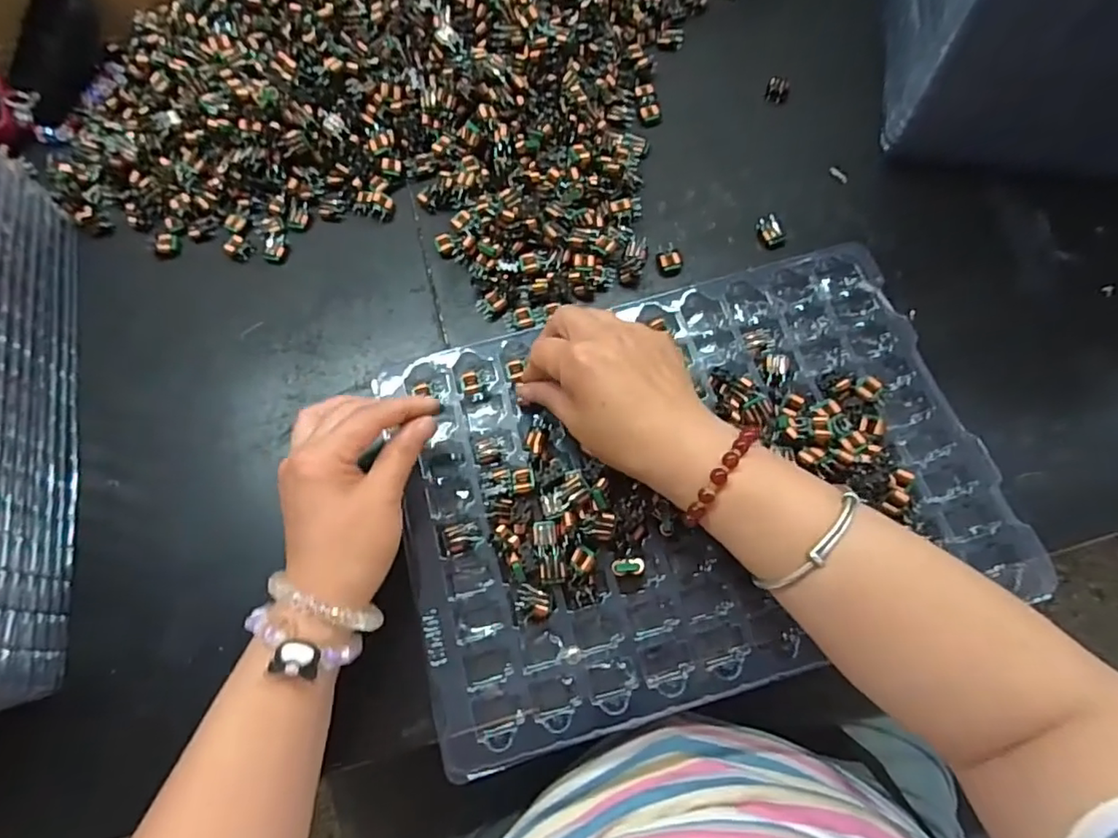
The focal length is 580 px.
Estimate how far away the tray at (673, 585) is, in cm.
34.6
